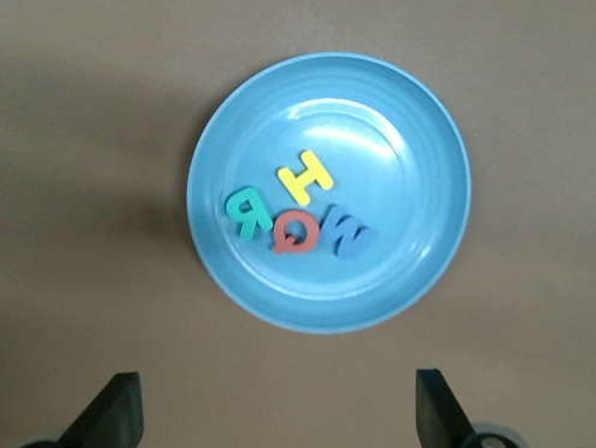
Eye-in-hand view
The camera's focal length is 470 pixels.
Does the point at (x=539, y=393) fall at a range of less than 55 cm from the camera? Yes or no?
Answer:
yes
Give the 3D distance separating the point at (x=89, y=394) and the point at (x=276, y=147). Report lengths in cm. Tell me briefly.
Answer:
The point at (x=89, y=394) and the point at (x=276, y=147) sit about 23.8 cm from each other.
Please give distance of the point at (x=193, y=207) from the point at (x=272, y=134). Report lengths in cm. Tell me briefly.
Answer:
Measured in 3D, the distance from the point at (x=193, y=207) to the point at (x=272, y=134) is 7.3 cm.
